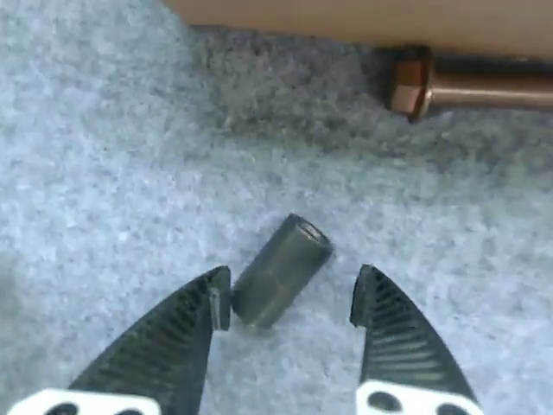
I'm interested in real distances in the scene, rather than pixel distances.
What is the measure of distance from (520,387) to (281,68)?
131 mm

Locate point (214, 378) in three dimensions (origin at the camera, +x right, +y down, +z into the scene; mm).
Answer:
(-22, 69, 154)

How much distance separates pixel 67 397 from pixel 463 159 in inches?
4.75

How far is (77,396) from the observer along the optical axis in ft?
0.24

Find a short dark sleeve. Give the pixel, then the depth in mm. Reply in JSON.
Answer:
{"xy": [281, 272], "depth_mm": 128}

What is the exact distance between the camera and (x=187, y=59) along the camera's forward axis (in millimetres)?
144

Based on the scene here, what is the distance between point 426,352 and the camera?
88 mm

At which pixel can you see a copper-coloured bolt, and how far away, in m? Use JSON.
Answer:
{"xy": [467, 86], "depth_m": 0.118}

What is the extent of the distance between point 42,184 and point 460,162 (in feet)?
0.53

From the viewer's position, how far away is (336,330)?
0.458ft

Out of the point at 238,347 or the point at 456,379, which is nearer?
the point at 456,379

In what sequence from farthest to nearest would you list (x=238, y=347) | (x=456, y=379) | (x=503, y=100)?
(x=238, y=347) > (x=503, y=100) > (x=456, y=379)

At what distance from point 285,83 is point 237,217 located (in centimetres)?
5.1

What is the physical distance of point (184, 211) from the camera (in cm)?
15.0

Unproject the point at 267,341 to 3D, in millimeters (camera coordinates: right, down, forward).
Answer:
(-1, 52, 147)

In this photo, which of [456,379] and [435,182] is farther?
[435,182]

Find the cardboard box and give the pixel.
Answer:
[346,17]

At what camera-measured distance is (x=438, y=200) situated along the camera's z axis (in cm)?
12.7

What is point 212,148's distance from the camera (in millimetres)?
145

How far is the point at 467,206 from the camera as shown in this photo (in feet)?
0.41
